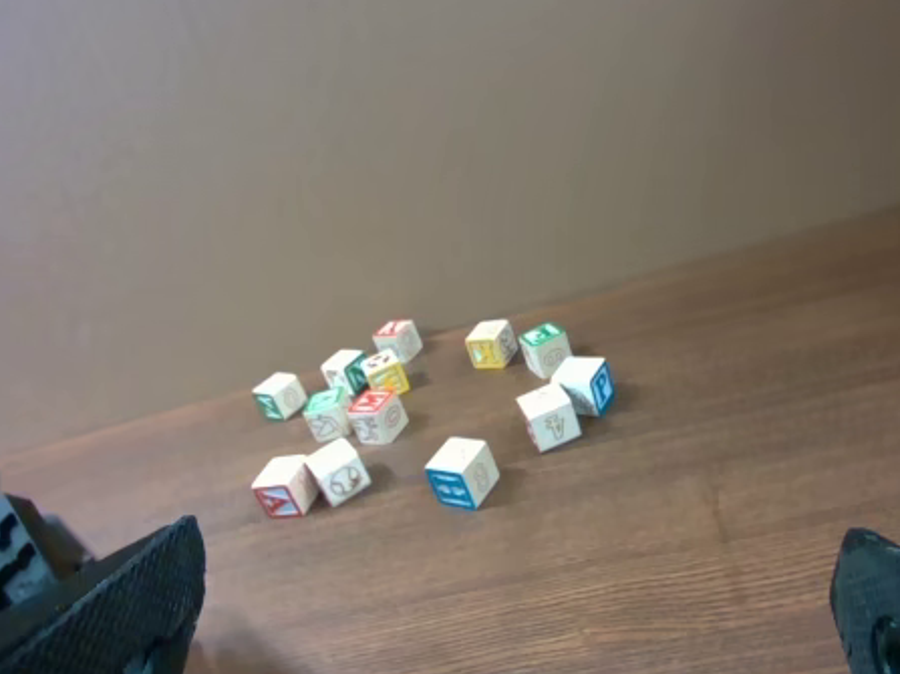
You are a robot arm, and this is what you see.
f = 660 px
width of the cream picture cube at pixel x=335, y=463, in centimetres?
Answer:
3.2
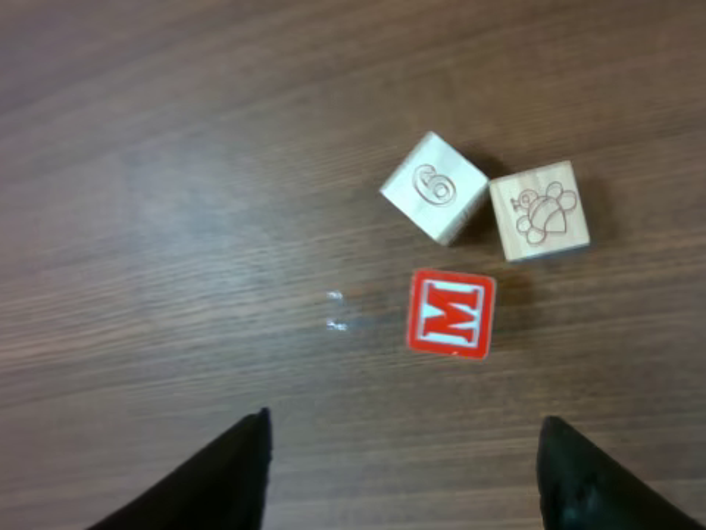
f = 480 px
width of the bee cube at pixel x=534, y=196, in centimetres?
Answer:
3.0
